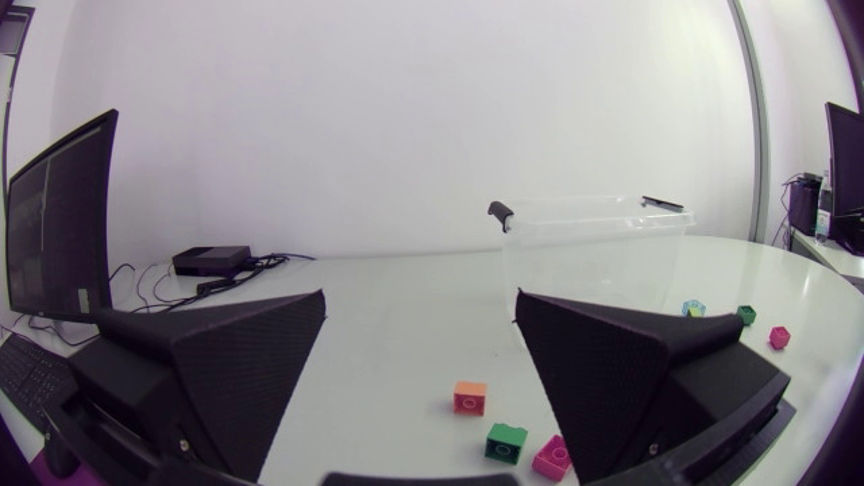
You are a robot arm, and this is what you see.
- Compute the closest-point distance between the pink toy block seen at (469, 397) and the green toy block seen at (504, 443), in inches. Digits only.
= 1.8
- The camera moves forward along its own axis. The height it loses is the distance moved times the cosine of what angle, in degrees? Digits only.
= 74
